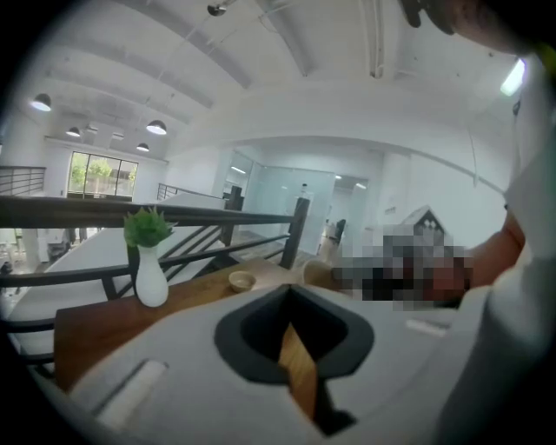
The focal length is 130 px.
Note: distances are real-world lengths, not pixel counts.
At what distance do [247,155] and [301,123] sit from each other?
7.940ft

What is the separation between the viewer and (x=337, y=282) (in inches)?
7.72

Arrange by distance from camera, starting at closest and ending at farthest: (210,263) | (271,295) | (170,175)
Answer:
(271,295) → (210,263) → (170,175)

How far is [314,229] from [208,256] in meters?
3.290

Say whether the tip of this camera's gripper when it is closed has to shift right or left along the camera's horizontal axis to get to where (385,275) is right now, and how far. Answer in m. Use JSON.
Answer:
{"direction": "right", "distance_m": 0.138}

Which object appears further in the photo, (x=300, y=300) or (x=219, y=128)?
(x=219, y=128)

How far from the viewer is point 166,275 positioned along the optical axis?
4.769ft

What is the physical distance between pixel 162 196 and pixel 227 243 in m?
4.640

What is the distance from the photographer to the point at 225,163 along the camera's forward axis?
314.7 centimetres

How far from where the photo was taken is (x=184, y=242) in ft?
5.605

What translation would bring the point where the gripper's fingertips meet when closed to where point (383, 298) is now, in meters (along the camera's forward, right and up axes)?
(0.063, 0.160, -0.080)

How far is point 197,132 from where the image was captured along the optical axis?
3049mm

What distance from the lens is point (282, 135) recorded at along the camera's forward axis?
1837mm

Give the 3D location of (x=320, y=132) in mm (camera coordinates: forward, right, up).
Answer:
(1591, 487, 1219)

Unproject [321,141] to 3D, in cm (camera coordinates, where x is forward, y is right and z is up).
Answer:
(173.2, 54.4, 117.1)

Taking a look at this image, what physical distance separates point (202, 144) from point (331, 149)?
137.62 inches

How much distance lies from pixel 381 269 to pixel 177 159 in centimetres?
629.4

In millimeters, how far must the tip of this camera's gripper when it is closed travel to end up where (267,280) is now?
600

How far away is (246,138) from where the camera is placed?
7.082 feet

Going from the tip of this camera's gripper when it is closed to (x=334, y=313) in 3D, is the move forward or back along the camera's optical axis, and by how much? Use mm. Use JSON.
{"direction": "back", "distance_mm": 48}

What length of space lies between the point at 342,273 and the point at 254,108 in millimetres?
3109

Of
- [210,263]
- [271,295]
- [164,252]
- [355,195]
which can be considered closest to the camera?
[271,295]

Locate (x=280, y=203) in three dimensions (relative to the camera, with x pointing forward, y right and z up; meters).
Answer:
(4.088, -0.146, 0.526)

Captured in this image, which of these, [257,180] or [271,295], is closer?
[271,295]

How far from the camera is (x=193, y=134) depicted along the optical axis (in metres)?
3.174

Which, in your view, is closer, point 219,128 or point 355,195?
point 219,128

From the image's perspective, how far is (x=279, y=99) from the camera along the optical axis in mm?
1892
